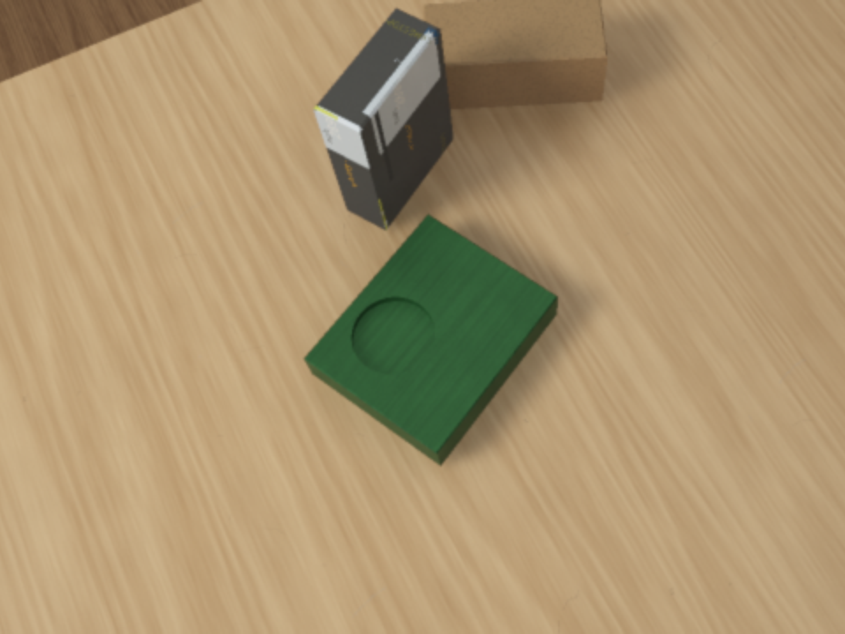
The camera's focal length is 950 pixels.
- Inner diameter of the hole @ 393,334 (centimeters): 2.7
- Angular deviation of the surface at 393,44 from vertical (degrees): 90
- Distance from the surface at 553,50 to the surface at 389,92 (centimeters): 7.7
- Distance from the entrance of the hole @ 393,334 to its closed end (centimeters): 0.3
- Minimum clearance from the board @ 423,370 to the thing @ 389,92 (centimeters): 1.4
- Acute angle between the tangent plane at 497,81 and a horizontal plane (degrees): 90
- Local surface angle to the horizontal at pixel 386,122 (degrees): 90
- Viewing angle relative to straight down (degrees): 25
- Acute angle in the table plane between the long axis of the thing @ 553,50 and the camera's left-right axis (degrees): 1
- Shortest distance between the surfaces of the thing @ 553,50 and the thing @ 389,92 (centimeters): 0.7
